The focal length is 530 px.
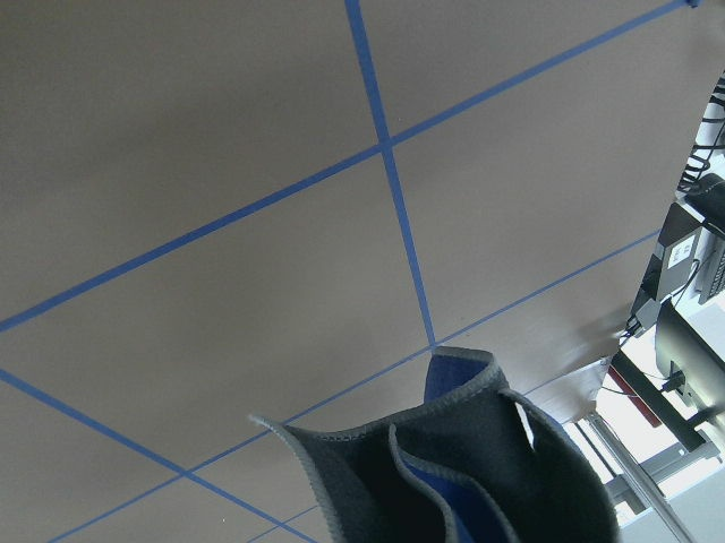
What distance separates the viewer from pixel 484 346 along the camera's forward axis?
0.86m

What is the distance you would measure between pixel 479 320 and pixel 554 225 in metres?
0.18

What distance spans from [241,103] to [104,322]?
24.3 cm

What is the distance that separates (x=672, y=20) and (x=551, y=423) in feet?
1.52

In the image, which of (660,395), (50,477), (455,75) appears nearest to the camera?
(455,75)

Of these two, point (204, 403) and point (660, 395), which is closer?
point (204, 403)

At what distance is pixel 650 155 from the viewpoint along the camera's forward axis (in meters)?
0.65

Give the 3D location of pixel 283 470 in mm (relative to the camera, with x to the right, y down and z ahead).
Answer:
(-132, 325, 876)

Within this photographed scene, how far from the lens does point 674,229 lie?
977 millimetres

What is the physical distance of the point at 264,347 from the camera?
0.61 metres

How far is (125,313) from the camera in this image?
1.575 ft

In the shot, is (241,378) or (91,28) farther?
(241,378)

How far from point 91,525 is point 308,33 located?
73.0 cm

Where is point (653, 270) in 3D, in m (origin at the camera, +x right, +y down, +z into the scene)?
(0.582, -0.007, 1.056)

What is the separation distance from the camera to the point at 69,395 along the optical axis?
528 millimetres

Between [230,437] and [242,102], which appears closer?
[242,102]

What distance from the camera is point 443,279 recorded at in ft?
2.17

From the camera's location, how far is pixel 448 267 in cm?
64.6

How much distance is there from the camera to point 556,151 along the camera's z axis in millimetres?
568

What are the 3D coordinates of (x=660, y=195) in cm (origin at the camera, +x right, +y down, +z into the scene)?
(41.6, -11.1, 73.4)

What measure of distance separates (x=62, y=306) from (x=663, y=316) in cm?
99.4

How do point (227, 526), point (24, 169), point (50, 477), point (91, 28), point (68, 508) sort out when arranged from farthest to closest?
point (227, 526) → point (68, 508) → point (50, 477) → point (24, 169) → point (91, 28)

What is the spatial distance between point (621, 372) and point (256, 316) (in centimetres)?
97.3
